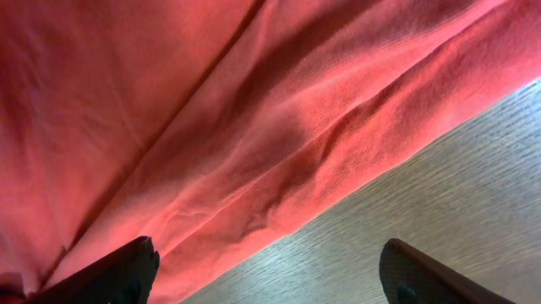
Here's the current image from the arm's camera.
Q: Would moving the gripper 10 centimetres in its pointing direction leave it still before the red fabric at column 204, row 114? True or false?
A: False.
Q: How much should the claw move across and up or down to aim at the red fabric? No need to be exact.
A: Left: 3 centimetres, then up: 4 centimetres.
